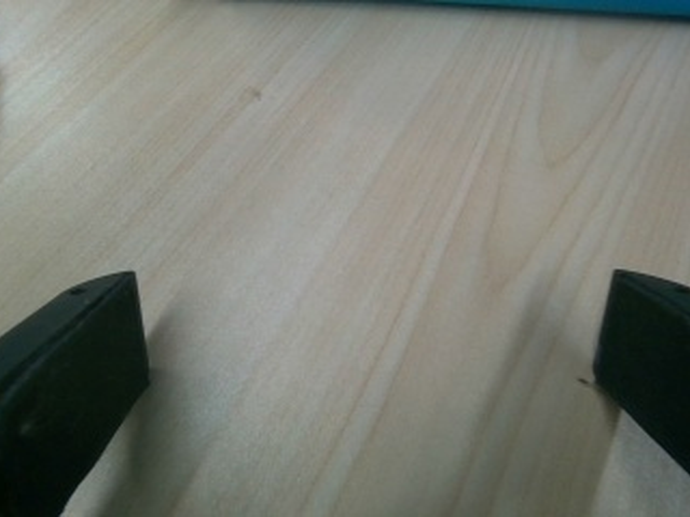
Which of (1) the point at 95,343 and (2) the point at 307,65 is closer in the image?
(1) the point at 95,343

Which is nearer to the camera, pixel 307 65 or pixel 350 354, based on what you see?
pixel 350 354

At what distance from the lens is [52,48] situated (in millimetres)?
133

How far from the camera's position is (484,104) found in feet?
0.430

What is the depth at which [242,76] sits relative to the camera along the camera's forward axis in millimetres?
131

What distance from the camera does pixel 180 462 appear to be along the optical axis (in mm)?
85

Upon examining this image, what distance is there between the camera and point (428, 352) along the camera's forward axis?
0.098m

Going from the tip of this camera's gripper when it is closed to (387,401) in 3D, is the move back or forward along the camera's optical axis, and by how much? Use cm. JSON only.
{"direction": "back", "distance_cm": 2.0}

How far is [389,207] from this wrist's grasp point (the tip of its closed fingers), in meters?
0.020

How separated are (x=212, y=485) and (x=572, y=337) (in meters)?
0.079

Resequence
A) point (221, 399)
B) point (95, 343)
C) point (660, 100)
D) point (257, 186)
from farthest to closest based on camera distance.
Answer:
point (660, 100), point (257, 186), point (221, 399), point (95, 343)

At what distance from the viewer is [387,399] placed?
9.3cm

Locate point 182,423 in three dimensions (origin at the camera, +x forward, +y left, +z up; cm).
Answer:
(8.8, 3.1, -3.2)

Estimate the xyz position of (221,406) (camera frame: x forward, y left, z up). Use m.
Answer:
(0.090, 0.024, -0.029)

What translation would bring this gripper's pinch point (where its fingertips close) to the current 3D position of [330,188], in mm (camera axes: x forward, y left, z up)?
(2, 8, 24)

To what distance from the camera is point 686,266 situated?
0.111 m

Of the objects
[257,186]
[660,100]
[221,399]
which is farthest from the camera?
[660,100]

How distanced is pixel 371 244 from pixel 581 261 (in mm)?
48

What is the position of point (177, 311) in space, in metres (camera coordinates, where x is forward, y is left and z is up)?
(0.099, 0.036, -0.011)

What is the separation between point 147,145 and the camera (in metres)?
0.119

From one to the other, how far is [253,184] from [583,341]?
0.083m

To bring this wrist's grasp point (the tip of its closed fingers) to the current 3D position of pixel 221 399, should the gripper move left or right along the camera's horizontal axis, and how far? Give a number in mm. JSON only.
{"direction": "left", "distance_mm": 29}

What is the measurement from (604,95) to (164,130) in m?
0.123

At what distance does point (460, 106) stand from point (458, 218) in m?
0.037

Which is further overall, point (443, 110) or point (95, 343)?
point (443, 110)

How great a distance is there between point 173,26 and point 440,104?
0.084 m

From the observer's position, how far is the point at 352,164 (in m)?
0.119
